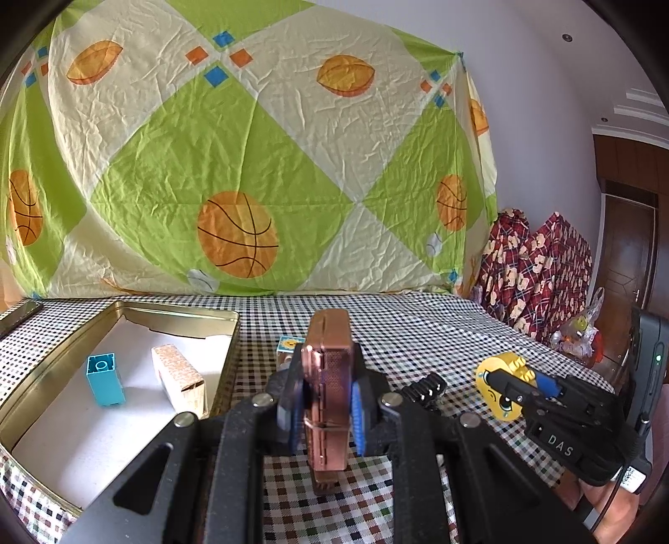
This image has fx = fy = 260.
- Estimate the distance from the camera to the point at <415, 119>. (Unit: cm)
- 50.8 cm
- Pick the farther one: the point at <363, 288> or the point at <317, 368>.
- The point at <363, 288>
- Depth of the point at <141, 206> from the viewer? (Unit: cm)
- 34.8 cm
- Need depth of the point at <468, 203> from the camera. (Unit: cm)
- 65.8 cm
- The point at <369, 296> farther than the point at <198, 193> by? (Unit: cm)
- 19.5 cm
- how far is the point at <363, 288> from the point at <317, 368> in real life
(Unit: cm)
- 50.5 cm
